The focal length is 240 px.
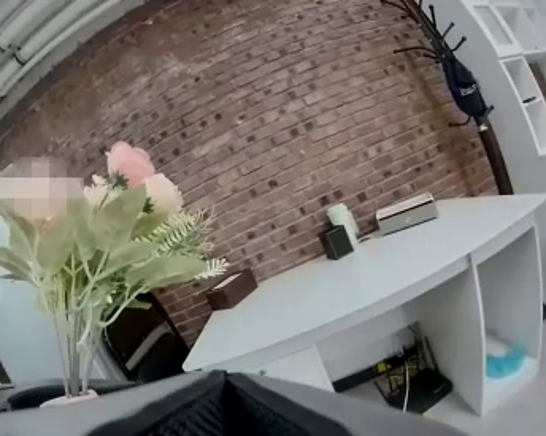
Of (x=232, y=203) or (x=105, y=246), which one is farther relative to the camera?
(x=232, y=203)

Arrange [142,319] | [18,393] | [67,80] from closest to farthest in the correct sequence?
[18,393] < [142,319] < [67,80]

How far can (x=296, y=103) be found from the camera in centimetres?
117.7

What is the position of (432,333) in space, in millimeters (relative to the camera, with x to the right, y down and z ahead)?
(748, 489, 954)

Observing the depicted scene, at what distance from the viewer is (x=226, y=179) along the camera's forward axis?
1147mm

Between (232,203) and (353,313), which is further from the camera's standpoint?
(232,203)

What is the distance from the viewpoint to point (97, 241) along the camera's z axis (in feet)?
0.381

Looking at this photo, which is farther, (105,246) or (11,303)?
(11,303)

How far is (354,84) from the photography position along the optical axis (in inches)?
47.22

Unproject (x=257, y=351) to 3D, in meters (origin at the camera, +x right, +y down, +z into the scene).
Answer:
(-0.028, 0.329, 0.540)

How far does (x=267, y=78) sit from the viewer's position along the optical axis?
46.08 inches

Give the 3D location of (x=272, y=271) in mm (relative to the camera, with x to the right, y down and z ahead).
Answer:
(1, 260, 1152)

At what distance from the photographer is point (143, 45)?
1.132m

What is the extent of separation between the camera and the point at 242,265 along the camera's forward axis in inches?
44.99

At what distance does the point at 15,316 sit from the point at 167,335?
63.3 cm

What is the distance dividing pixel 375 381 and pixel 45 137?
2414 mm

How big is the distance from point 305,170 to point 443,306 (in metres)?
0.822

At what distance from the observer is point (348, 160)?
46.72 inches

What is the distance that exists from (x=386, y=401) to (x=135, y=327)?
3.849 ft

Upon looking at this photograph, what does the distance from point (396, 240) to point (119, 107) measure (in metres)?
1.477

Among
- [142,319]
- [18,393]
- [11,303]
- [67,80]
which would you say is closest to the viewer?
[18,393]

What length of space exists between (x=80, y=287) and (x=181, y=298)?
1.118 m

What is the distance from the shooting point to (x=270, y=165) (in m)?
1.162
